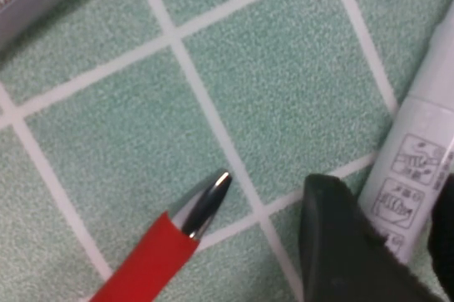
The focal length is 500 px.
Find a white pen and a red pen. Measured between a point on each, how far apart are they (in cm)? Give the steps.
White pen: pixel (421, 144), depth ≈ 10.9 cm
Red pen: pixel (160, 252), depth ≈ 10.9 cm
Offset across the image ≈ 6.1 cm
Depth offset = 10.9 - 10.9 = 0.0 cm
Straight-line distance = sqrt(offset across the image^2 + depth offset^2) = sqrt(6.1^2 + 0.0^2) = 6.1 cm
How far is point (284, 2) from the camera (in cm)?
11.0
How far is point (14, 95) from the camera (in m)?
0.109
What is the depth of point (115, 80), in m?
0.110
